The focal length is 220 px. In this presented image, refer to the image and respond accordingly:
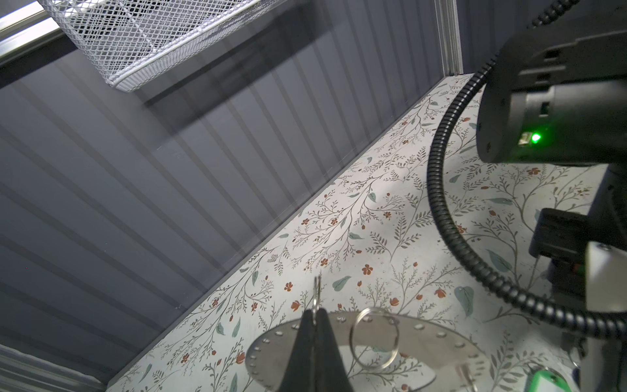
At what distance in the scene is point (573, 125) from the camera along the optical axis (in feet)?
0.37

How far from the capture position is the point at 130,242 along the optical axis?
41.6cm

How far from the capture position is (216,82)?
1.359ft

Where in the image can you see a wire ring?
[373, 337]

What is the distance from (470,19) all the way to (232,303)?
2.952ft

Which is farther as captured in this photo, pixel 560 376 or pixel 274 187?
pixel 274 187

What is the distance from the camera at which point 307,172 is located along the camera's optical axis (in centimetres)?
56.7

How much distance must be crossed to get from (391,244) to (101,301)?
0.55m

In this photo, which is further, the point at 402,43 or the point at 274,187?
the point at 402,43

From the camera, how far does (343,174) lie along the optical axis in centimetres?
56.0

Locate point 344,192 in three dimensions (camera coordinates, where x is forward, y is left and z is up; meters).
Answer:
(0.503, -0.071, 0.007)

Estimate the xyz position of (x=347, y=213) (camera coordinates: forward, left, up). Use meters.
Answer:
(0.450, -0.069, -0.034)

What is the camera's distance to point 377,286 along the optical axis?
1.020 ft

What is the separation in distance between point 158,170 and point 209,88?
0.17m

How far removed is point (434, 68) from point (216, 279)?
33.42 inches

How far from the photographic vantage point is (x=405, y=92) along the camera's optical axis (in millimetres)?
658

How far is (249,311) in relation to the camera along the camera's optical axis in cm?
38.9

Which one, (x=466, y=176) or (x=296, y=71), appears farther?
(x=296, y=71)
